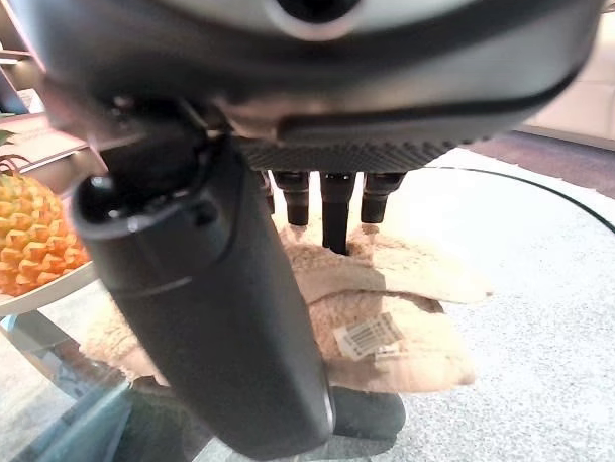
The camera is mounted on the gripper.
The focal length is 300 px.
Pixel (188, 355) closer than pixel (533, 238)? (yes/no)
Yes.
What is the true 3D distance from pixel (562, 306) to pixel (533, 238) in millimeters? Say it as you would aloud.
Two hundred seventeen millimetres.
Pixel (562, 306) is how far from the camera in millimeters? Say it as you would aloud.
Five hundred fifteen millimetres.
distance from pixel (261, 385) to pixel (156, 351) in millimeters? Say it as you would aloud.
Twenty-five millimetres.
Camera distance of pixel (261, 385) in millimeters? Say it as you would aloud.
Seventy millimetres.
